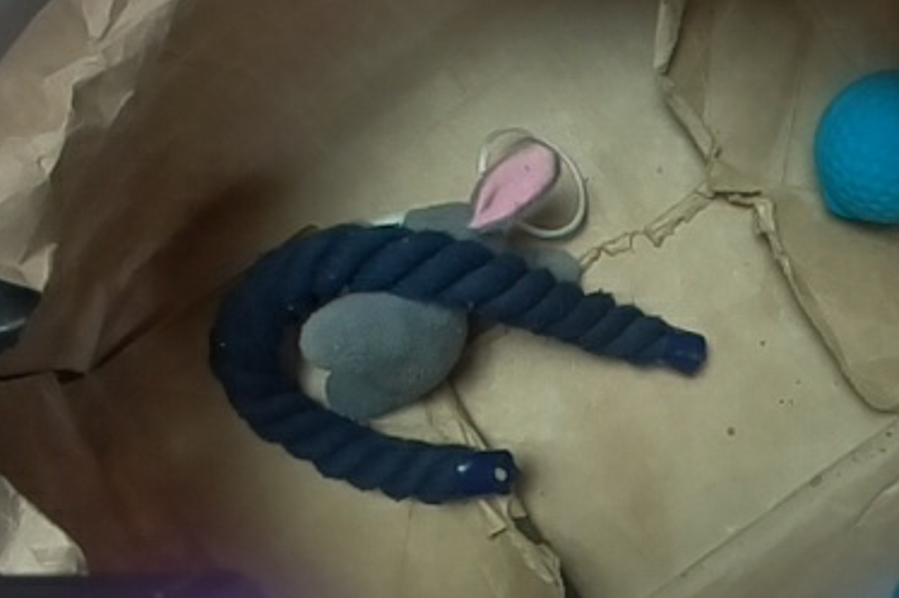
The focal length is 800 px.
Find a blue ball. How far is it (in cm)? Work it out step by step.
Position in the image: (892, 138)
Edge pixels: (892, 73), (892, 222)
Span in the image = 222 - 73 = 149 px
Physical span ≈ 3.8 cm
Distance from the camera = focal length · physical span / span in the image = 800 · 3.8 / 149 = 20.4 cm
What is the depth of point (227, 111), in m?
0.211
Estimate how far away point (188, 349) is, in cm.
23.7
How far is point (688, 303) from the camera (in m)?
0.233
